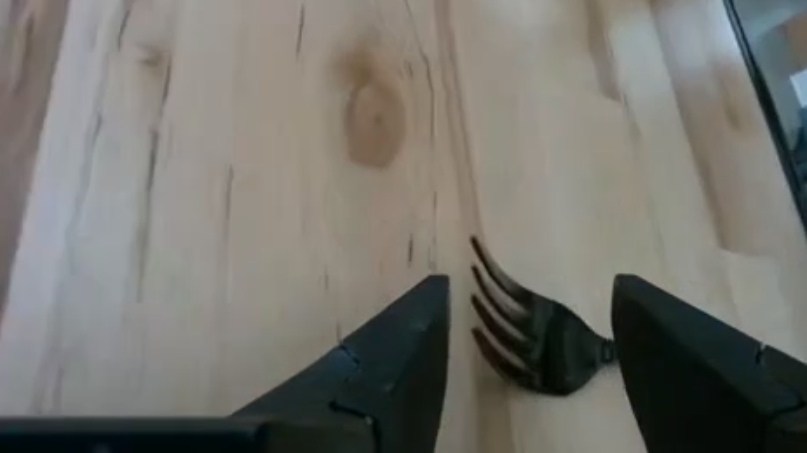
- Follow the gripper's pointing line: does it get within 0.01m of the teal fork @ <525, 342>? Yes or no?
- no
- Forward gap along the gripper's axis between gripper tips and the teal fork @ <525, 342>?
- about 1.1in
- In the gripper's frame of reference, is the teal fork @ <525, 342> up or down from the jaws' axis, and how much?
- 1.1in down
